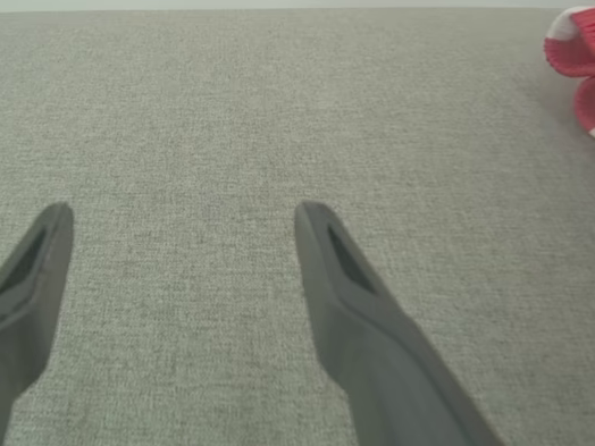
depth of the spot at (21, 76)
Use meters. 0.308 meters from the camera.
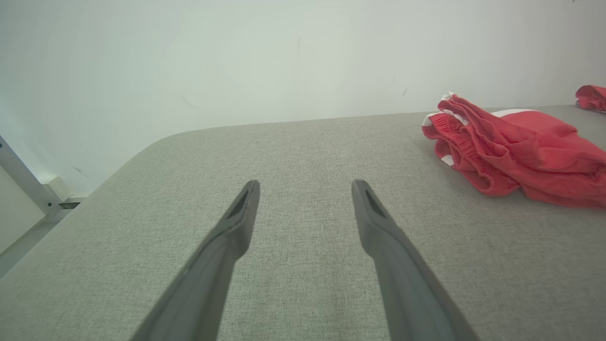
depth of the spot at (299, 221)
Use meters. 0.231 meters from the camera.
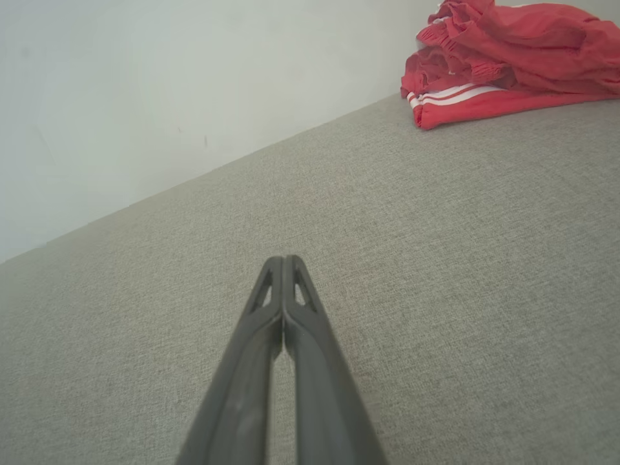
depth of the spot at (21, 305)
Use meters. 0.294 meters from the camera.
